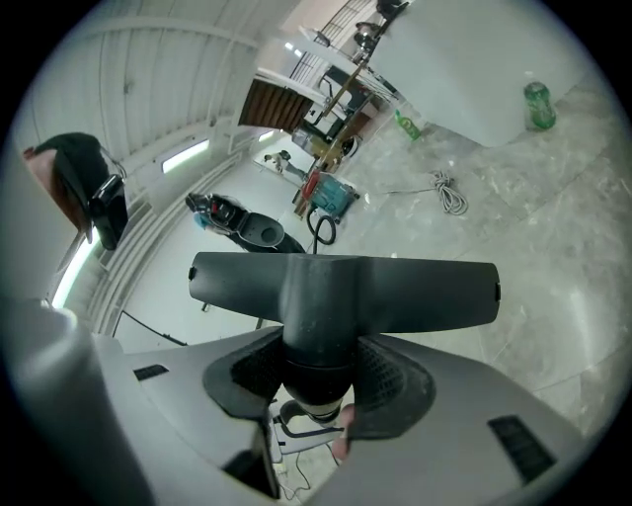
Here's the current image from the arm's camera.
I want the one farther from the camera, pixel (272, 166) or pixel (305, 214).
Options: pixel (272, 166) | pixel (305, 214)
pixel (272, 166)
What's the camera depth reading for pixel (282, 204)?
Options: 6.70 m | 2.32 m | 1.36 m | 3.94 m
3.94 m
Report the depth value at pixel (263, 183).
Options: 7.49 m | 3.85 m | 14.59 m
3.85 m
Distance from pixel (323, 129) to pixel (272, 166)?
Options: 1.12 m | 2.08 m | 0.60 m | 0.32 m
2.08 m
Distance of pixel (323, 129) from the lens?
Options: 2.97 m | 1.52 m
2.97 m
Along the viewing direction, how far away is pixel (214, 172)?
Options: 9.31 m | 2.76 m | 5.07 m
2.76 m
Not the pixel distance, the real one: how far is pixel (214, 172) from pixel (376, 156)?
Options: 7.17 m | 3.48 m
3.48 m
